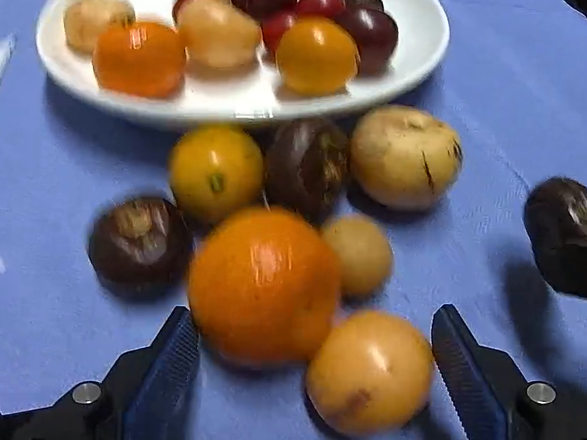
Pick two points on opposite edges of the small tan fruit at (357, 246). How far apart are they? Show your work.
True span ≈ 2.9 cm
Endpoints: (346, 215), (374, 293)
Span in the image = √((374 − 346)² + (293 − 215)²) = 83 px
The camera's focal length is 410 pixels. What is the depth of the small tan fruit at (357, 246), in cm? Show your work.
Depth = focal length × true span / span in the image = 410 × 2.9 / 83 = 14.3 cm
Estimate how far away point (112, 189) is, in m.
0.164
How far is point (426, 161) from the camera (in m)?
0.148
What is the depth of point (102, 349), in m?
0.123
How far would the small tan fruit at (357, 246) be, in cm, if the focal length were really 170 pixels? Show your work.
Depth = focal length × true span / span in the image = 170 × 2.9 / 83 = 5.9 cm
